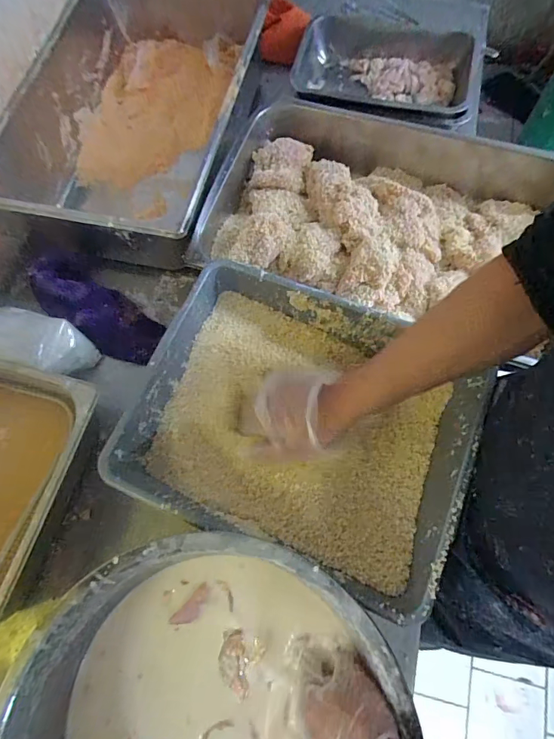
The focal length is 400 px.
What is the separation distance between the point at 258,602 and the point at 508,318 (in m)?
0.38

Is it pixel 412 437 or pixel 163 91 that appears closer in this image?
pixel 412 437

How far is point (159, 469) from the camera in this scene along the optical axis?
1.609ft

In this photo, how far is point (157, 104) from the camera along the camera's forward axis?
2.392 ft

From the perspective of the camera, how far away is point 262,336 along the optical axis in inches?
21.06

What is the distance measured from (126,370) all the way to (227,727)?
0.44m

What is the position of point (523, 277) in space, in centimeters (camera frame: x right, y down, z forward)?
(20.0, -7.4, 32.3)

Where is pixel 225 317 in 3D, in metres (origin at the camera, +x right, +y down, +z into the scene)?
(-0.068, -0.070, 0.533)

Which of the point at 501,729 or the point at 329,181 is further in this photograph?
the point at 501,729

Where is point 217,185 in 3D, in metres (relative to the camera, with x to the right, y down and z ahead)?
(-0.088, -0.272, 0.589)

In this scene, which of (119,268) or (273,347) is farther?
(119,268)

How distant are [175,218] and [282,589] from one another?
1.929 feet

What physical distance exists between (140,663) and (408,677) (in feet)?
0.99

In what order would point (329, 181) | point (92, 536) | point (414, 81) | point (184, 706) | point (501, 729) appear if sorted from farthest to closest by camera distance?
point (501, 729) → point (414, 81) → point (329, 181) → point (92, 536) → point (184, 706)

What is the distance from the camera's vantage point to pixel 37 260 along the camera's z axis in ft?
1.89

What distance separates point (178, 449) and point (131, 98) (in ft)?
2.12

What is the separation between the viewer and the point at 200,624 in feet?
1.43

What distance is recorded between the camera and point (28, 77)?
1.871 ft

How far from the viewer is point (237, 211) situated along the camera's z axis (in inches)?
24.59

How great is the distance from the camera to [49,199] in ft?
2.20

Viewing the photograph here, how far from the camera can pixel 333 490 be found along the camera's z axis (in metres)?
0.46

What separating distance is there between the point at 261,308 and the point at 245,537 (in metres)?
0.29

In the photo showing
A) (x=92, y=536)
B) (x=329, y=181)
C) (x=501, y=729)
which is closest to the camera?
(x=92, y=536)
